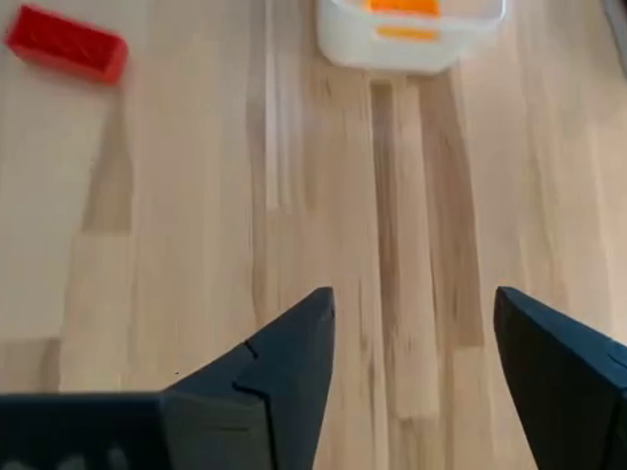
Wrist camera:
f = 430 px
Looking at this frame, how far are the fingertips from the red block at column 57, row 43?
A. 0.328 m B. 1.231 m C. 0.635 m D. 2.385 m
A

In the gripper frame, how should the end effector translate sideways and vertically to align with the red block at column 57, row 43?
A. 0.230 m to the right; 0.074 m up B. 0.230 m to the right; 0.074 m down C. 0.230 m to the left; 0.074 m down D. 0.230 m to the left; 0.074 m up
D

